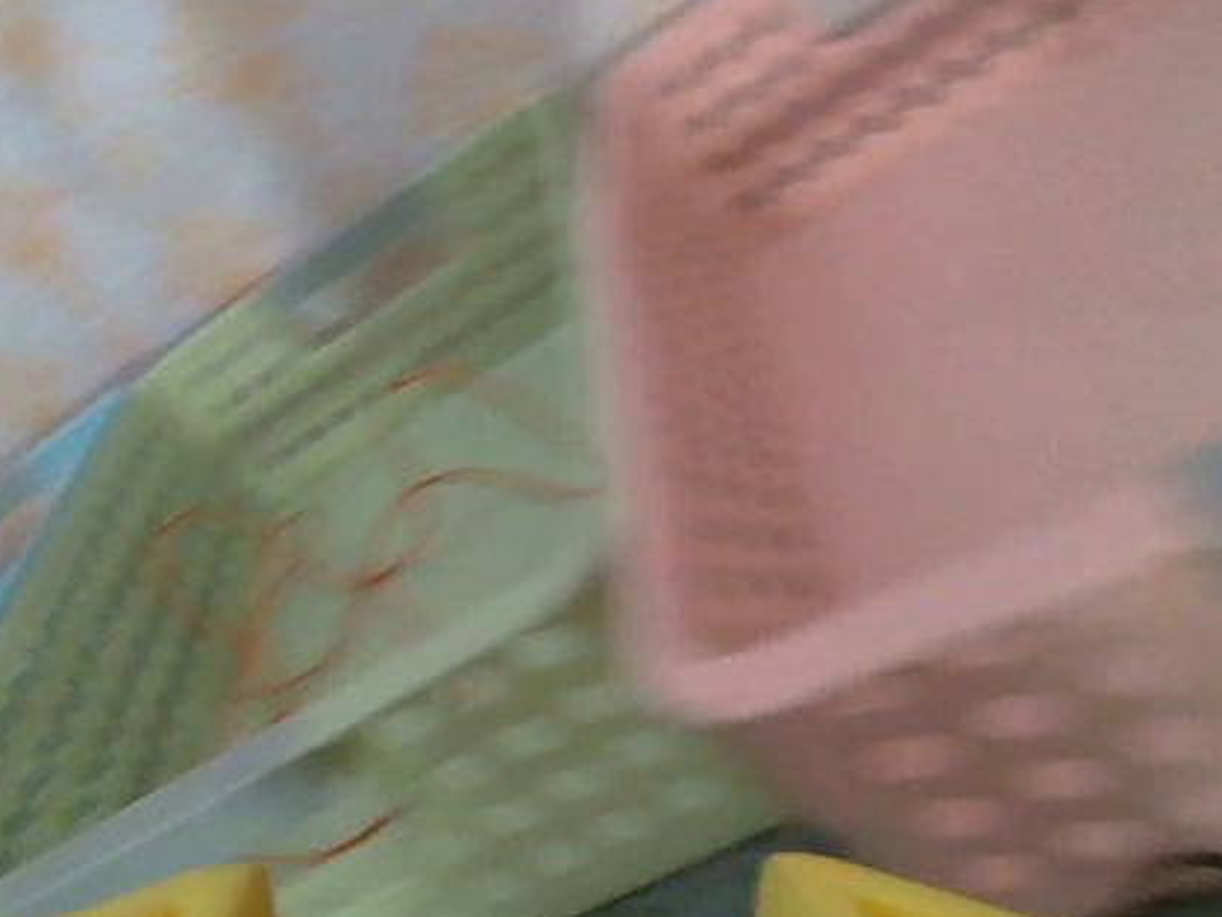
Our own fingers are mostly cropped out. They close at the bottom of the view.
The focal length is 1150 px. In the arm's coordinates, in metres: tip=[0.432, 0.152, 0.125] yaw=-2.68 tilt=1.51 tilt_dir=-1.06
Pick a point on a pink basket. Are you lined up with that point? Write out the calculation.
Pink basket: pixel (950, 260)
Spot straight below the gripper: below the picture
Gap right in the picture: about 0.080 m
Gap up in the picture: about 0.243 m
Picture right, in the arm's axes = (cos(yaw), sin(yaw)) = (cos(-2.68), sin(-2.68)) = (-0.895, -0.445)
Picture up, in the arm's axes = (-sin(yaw), cos(yaw)) = (0.445, -0.895)
Move = gap right * picture right + gap up * picture up = 0.080 * (-0.895, -0.445) + 0.243 * (0.445, -0.895) = (0.037, -0.253) m
Target = tip + move = (0.432, 0.152) + (0.037, -0.253) = (0.469, -0.101) m
Distance to move = sqrt(0.037^2 + (-0.253)^2) = 0.256 m
Lined up (within 0.02 m)? 0.256 >= 0.02, so no
